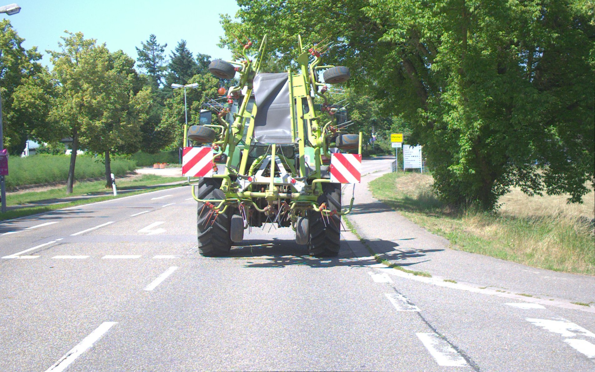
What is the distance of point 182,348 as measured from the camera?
28.0ft

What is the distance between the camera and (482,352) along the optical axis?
853 cm

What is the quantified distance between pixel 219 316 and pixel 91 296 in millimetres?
2181

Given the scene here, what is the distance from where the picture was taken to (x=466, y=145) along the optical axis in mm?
27912

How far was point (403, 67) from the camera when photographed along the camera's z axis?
31259 mm

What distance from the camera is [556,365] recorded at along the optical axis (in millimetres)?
7994

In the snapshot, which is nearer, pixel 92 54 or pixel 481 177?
pixel 481 177

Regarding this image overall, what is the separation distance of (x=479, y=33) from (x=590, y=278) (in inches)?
523

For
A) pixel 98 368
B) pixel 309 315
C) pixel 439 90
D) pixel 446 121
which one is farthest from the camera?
pixel 439 90

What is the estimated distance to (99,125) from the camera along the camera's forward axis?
56.6 meters

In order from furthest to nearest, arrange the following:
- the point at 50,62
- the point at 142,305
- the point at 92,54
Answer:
the point at 92,54
the point at 50,62
the point at 142,305

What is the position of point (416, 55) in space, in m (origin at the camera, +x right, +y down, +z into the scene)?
(3.30, -3.41, 28.85)

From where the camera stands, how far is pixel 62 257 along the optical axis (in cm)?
1674

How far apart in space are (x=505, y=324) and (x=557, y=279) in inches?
144

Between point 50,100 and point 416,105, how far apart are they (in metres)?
21.9

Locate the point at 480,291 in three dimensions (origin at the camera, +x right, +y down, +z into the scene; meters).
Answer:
(2.24, 1.31, 12.87)

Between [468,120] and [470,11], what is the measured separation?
10.3 ft

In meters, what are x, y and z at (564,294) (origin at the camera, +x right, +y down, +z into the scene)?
(3.18, 1.32, 12.58)

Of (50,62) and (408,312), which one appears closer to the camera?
(408,312)

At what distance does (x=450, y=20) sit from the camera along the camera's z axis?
22478 mm

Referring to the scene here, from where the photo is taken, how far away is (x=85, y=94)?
5594 cm

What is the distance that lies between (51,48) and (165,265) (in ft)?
121
